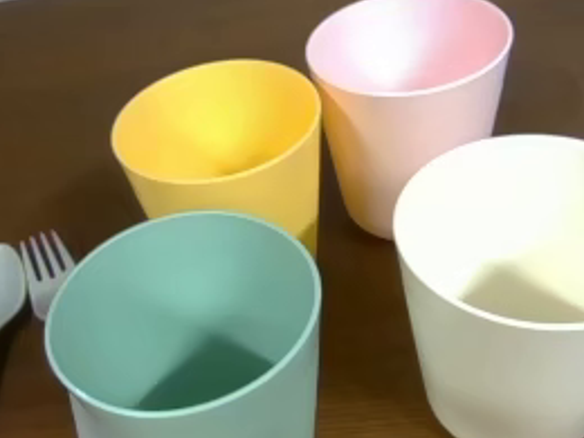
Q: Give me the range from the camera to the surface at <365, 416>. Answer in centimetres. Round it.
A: 26 centimetres.
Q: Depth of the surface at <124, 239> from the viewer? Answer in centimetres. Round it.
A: 22 centimetres.
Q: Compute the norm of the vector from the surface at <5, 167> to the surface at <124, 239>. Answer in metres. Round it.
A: 0.23 metres.
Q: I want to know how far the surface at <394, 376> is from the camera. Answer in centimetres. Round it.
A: 27 centimetres.
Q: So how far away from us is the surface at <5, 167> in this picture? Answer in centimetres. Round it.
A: 41 centimetres.
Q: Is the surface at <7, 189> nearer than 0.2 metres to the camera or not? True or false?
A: False.
